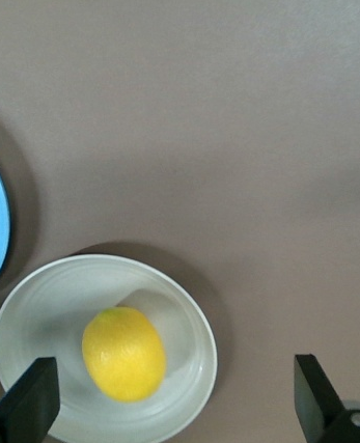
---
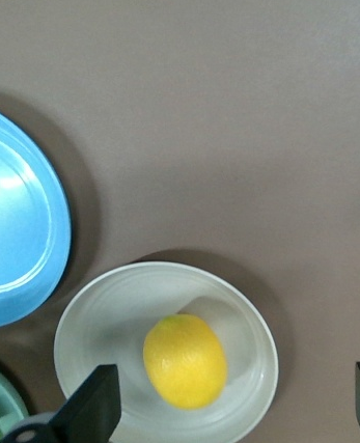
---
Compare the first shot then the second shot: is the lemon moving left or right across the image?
Right
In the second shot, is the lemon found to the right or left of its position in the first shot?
Right
